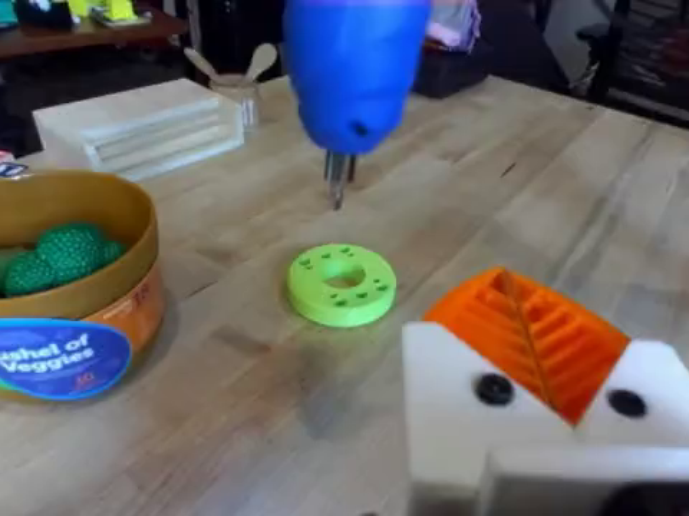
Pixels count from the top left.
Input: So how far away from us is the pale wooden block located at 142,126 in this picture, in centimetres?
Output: 54.5 centimetres
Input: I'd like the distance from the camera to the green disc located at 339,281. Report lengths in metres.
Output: 0.433 metres
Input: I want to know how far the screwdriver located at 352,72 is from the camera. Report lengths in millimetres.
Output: 156 millimetres
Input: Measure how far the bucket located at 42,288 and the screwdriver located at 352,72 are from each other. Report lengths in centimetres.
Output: 21.8 centimetres
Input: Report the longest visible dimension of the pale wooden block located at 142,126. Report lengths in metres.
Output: 0.221 metres
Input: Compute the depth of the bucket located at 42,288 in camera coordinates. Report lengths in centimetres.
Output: 27.5 centimetres
